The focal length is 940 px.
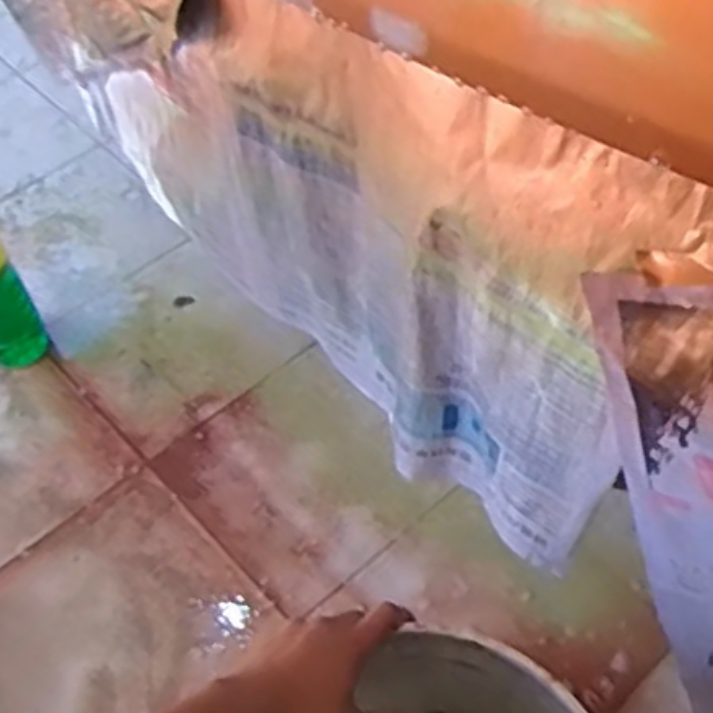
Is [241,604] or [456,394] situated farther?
[241,604]

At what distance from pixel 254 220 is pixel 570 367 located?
1.155ft

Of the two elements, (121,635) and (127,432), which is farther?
(127,432)

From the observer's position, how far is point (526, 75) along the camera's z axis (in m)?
0.398

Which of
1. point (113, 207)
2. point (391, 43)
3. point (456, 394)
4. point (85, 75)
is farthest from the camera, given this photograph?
point (113, 207)

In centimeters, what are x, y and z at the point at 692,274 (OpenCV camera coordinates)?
(16.0, -3.9, 44.2)

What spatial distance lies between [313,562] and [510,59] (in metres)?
0.815

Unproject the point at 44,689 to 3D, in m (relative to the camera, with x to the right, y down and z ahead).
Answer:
(-0.348, 0.372, 1.056)

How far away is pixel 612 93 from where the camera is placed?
36.6 centimetres

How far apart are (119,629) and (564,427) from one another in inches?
27.64

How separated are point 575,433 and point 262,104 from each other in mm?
313

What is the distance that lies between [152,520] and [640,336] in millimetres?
826

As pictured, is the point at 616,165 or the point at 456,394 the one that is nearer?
the point at 616,165

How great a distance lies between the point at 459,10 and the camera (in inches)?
15.69

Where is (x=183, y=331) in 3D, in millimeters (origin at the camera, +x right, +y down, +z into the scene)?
(-255, -37, 1390)

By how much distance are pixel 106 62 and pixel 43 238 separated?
0.730m

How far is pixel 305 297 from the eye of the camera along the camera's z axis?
839 millimetres

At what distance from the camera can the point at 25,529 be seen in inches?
46.82

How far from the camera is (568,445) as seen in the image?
1.956 ft

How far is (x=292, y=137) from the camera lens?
2.172 ft

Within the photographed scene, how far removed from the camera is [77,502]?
1.207 metres

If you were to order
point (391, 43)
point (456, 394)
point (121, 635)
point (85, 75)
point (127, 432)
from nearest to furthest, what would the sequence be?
point (391, 43) → point (456, 394) → point (85, 75) → point (121, 635) → point (127, 432)

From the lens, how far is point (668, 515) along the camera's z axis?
576mm
